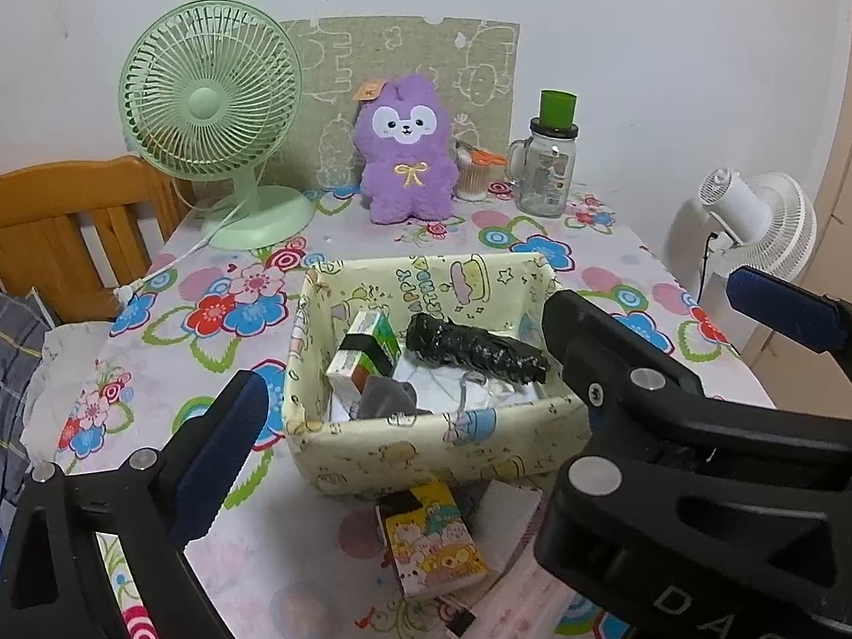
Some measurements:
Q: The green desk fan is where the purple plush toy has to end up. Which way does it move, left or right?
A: left
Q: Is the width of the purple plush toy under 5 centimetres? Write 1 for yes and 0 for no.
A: 0
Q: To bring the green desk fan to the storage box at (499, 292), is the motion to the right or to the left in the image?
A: right
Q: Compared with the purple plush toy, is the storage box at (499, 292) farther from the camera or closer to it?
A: closer
